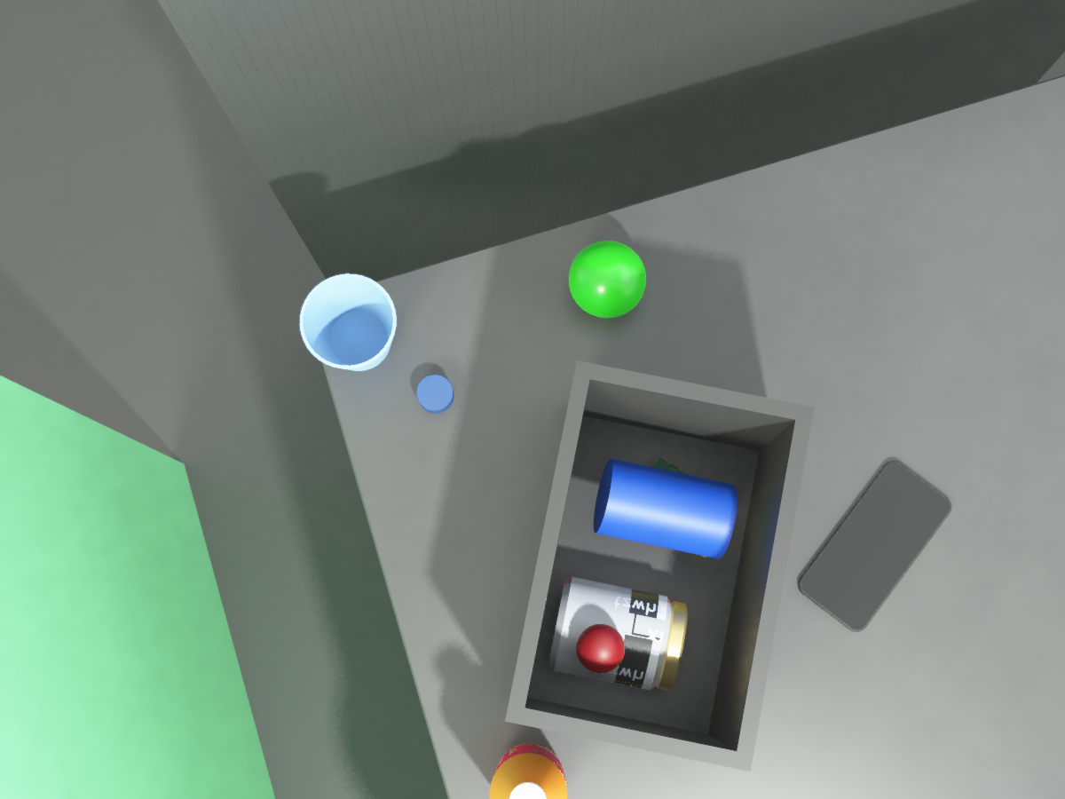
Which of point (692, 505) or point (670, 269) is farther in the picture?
point (670, 269)

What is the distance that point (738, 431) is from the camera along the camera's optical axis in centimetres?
140.4

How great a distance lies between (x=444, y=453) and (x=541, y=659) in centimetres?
21.8

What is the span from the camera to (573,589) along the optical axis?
1.402 metres

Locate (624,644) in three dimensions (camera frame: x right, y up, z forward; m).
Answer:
(0.081, -0.214, 1.358)

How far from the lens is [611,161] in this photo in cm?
194.1

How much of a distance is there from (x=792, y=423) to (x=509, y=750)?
1.352 ft

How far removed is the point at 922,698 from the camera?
1.461 meters

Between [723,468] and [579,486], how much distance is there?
140 millimetres

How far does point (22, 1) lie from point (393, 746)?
1.253 m

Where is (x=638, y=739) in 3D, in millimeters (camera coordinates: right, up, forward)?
(85, -272, 1241)

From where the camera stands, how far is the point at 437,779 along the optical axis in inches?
86.02

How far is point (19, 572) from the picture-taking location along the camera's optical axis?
136.9 cm

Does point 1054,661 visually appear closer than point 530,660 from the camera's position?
No

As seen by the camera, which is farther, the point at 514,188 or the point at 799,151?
the point at 799,151

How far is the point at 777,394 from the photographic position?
150.5cm

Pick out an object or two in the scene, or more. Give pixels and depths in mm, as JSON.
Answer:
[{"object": "ball", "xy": [600, 648], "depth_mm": 1340}, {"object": "mug", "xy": [665, 509], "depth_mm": 1354}]

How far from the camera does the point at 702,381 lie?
1508 millimetres
